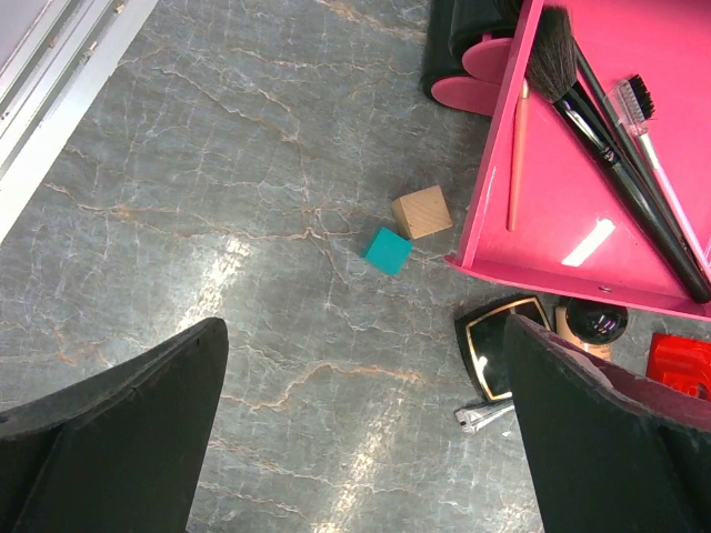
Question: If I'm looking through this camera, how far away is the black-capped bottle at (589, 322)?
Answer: 9.6 inches

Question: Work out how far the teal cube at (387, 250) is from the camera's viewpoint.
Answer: 12.8 inches

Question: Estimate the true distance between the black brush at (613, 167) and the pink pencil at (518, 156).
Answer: 1.9 inches

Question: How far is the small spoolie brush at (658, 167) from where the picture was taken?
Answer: 9.7 inches

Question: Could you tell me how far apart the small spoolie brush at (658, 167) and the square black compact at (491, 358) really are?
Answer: 6.4 inches

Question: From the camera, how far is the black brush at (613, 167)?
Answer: 9.4 inches

